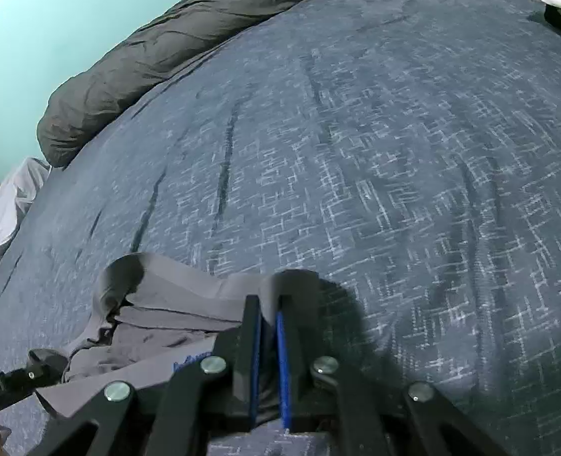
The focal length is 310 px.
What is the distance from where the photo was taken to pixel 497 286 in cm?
12.1

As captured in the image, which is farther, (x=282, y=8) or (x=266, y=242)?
(x=282, y=8)

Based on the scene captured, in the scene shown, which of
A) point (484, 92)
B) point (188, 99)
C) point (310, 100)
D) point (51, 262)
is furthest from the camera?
point (188, 99)

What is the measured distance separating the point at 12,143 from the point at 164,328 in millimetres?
1803

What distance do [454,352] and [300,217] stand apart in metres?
0.136

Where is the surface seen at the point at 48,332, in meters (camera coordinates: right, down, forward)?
(-0.316, 0.146, 0.315)

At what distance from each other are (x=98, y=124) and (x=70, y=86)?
0.756 feet

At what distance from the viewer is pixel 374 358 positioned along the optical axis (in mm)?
137

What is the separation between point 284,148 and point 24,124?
64.69 inches

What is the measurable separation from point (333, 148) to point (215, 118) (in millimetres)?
239

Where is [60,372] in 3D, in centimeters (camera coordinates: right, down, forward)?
(-20.5, 13.7, 21.0)

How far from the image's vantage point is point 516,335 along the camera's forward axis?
102mm

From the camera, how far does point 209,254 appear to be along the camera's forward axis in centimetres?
23.9

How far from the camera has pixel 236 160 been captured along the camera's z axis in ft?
1.009

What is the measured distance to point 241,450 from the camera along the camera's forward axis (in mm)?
134

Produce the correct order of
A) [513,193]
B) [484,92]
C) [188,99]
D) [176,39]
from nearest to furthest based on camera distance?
[513,193] → [484,92] → [188,99] → [176,39]

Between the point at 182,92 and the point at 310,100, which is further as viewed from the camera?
the point at 182,92

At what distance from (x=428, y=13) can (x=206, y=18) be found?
616 mm

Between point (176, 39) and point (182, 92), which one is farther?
point (176, 39)

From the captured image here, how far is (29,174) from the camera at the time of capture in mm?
1062

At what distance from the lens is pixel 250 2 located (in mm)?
640

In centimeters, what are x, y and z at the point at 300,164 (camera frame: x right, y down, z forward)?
(1.7, -5.3, 25.1)

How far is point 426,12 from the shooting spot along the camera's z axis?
12.24 inches
